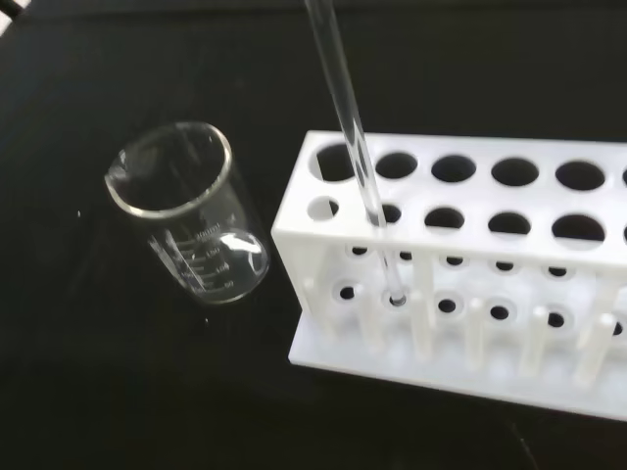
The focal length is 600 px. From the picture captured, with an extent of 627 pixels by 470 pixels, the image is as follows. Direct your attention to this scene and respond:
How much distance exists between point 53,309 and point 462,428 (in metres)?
0.27

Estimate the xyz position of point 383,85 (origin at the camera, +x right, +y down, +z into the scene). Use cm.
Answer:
(5.2, -11.6, 46.3)

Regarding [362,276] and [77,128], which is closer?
[362,276]

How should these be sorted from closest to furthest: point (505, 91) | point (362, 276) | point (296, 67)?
1. point (362, 276)
2. point (505, 91)
3. point (296, 67)

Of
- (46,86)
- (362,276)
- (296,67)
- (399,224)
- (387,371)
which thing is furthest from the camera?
(46,86)

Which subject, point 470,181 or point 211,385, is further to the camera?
point 211,385

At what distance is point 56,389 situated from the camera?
0.36m

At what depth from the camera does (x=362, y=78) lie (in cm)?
47.2

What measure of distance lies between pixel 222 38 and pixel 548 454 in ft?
1.40

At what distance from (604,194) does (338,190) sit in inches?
4.78

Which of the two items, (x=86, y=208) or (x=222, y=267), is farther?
(x=86, y=208)

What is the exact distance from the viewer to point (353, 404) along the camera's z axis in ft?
1.05

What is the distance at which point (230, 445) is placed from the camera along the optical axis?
32.0 centimetres

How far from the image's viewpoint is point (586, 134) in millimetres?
395

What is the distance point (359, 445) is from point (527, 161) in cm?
16.5

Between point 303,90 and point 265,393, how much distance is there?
0.824ft

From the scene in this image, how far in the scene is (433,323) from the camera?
322 millimetres

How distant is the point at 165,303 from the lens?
0.38m

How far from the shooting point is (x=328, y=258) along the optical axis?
0.37m

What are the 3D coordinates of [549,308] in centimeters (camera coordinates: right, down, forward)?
(12.7, 4.0, 32.8)

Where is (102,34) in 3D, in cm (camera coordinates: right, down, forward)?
(-20.6, -19.4, 58.3)

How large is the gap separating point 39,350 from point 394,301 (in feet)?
0.73

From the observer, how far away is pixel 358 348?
334 millimetres
